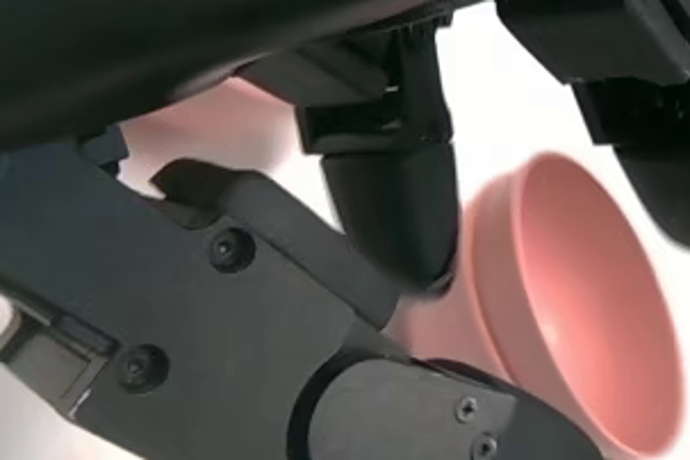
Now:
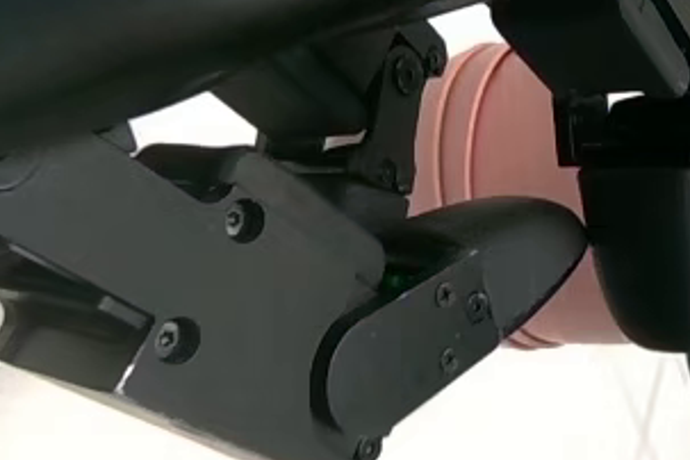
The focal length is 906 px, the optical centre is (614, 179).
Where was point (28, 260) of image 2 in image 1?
on the gripper
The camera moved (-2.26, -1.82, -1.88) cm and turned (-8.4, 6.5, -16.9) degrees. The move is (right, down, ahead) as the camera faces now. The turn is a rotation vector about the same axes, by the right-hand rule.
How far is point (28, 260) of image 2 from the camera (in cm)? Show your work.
Same point in image 1: it moves with the camera, so can't triangulate
Estimated depth: about 7.4 cm
